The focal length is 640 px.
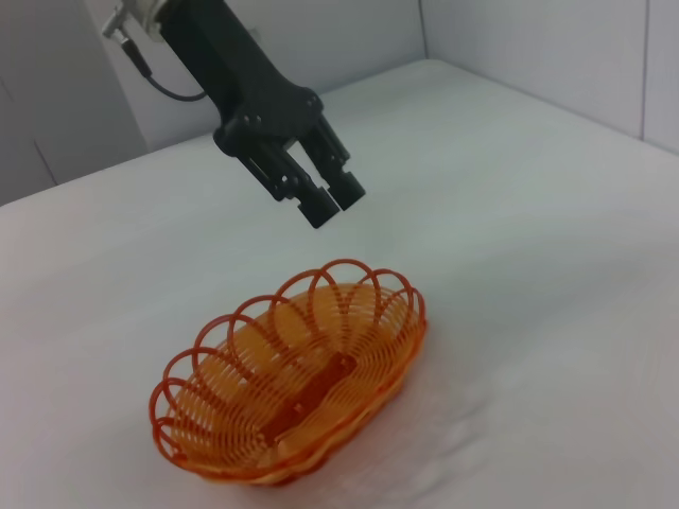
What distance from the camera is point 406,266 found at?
21.30 inches

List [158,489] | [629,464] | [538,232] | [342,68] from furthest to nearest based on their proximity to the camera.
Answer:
[342,68]
[538,232]
[158,489]
[629,464]

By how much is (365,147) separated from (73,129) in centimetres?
56.5

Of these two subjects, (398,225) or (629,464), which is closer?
(629,464)

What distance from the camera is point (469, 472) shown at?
0.370 metres

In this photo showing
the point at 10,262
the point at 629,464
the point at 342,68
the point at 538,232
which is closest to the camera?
the point at 629,464

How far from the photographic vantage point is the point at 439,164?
2.214 ft

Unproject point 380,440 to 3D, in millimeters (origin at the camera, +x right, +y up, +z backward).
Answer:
(21, -115, -402)

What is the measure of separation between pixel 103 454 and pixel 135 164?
1.703 ft

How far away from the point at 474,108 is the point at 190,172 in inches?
14.20

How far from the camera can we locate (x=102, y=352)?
1.783 feet

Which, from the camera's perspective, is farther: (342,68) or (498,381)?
(342,68)

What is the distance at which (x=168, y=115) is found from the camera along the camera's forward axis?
0.878 metres

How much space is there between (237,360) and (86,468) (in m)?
0.123

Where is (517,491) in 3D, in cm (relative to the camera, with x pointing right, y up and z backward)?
(9.3, -12.9, -35.4)

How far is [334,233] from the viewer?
61.1cm

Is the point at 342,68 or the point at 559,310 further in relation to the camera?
the point at 342,68

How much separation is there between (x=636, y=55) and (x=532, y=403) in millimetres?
358

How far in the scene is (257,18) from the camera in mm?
856

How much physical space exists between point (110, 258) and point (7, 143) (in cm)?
50.0

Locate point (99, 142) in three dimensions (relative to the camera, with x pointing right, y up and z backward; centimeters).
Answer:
(-41.3, 19.0, -108.2)

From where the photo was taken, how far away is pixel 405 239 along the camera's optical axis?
22.61 inches

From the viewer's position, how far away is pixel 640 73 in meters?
0.585
